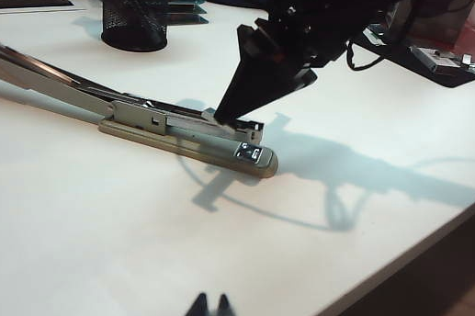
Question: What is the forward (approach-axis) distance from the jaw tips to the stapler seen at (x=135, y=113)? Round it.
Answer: ~27 cm

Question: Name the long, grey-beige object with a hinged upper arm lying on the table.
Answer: A stapler

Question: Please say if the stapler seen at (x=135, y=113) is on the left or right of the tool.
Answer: Left

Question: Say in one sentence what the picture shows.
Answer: A black robotic gripper hovers by the front end of a long stapler on a white table.

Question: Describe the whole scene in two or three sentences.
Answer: A long grey-beige stapler lies open on a white tabletop, with a black robotic gripper reaching over its front end and casting a shadow on the table. A black mesh holder and some other dark items stand near the back of the table. Two dark tips poke in at the bottom edge of the view.

